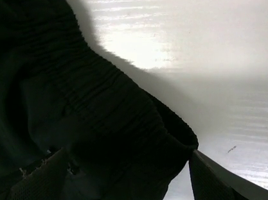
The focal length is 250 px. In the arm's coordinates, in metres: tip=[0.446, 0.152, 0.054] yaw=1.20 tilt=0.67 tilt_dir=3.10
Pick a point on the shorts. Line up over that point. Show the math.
Shorts: pixel (22, 99)
Spot straight below the gripper: (134, 146)
Offset right in the picture ≈ -0.078 m
Offset up in the picture ≈ 0.029 m
Picture right, in the arm's axes = (cos(yaw), sin(yaw)) = (cos(1.20), sin(1.20)) = (0.362, 0.932)
Picture up, in the arm's axes = (-sin(yaw), cos(yaw)) = (-0.932, 0.362)
Move = offset right × picture right + offset up × picture up = -0.078 × (0.362, 0.932) + 0.029 × (-0.932, 0.362) = (-0.055, -0.062) m
Goal = tip + move = (0.446, 0.152) + (-0.055, -0.062) = (0.391, 0.090) m
Distance to move = √((-0.055)² + (-0.062)²) = 0.083 m
Already lined up (within 0.02 m)? 0.083 ≥ 0.02, so no
